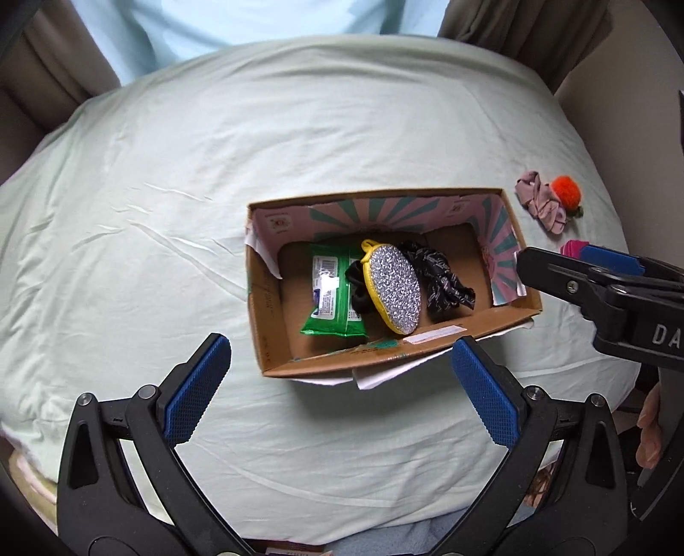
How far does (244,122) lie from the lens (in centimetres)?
36.7

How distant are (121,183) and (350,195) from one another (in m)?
0.408

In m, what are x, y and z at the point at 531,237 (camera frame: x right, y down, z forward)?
(0.309, -0.050, 0.347)

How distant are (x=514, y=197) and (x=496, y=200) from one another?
0.440 ft

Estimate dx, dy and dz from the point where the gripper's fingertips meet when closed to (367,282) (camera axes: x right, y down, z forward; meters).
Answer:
(0.026, -0.020, 0.129)

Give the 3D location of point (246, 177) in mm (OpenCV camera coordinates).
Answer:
(-132, -126, 338)

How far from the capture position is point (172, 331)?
0.274 m

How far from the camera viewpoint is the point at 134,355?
10.11 inches

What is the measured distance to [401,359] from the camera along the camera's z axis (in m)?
0.223

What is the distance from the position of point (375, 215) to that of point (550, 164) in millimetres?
457

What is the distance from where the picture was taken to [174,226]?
30.9cm

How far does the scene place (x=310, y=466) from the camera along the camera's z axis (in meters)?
0.256

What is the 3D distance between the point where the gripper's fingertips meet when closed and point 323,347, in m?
0.175

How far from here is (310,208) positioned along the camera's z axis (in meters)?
0.253

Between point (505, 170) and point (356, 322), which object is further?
point (505, 170)

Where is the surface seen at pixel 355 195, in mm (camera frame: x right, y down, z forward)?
(13, -71, 250)

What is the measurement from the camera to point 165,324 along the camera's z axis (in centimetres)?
27.4

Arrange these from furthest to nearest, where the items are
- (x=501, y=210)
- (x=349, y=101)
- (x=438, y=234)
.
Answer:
(x=349, y=101) > (x=438, y=234) > (x=501, y=210)

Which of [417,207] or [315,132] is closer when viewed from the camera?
[417,207]

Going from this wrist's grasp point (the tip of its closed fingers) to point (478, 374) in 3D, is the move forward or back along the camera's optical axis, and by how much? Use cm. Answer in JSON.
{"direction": "back", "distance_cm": 4.7}

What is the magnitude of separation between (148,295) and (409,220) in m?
0.350

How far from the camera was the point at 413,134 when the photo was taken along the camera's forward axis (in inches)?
14.98

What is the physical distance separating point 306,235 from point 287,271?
4.9 cm

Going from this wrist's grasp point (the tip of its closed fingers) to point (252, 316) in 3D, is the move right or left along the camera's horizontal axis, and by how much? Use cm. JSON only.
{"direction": "left", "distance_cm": 7.5}

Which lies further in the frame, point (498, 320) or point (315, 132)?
point (315, 132)

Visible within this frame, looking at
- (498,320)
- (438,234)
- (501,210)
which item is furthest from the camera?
(438,234)

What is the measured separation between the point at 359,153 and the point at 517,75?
0.625 m
